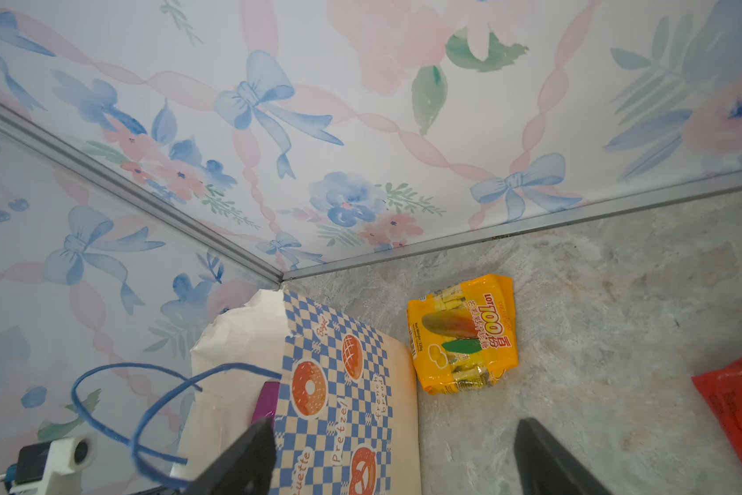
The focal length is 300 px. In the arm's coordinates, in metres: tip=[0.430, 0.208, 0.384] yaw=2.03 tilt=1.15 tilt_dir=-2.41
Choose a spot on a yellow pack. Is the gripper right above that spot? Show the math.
Yellow pack: at (464, 318)
Where the gripper would land: (559, 476)
Offset right in the image ≈ -0.076 m
Offset up in the image ≈ 0.183 m
Image right, in the arm's axes = (cos(yaw), sin(yaw)) = (cos(2.03), sin(2.03)) = (-0.443, 0.896)
Image up, in the arm's axes = (-sin(yaw), cos(yaw)) = (-0.896, -0.443)
Move = offset right * image right + offset up * image up = -0.076 * (-0.443, 0.896) + 0.183 * (-0.896, -0.443) = (-0.130, -0.149) m
New position = tip + move = (0.430, 0.208) + (-0.130, -0.149) = (0.300, 0.059) m
Distance to move = sqrt((-0.130)^2 + (-0.149)^2) = 0.198 m
Lined up (within 0.02 m)? 0.198 >= 0.02, so no
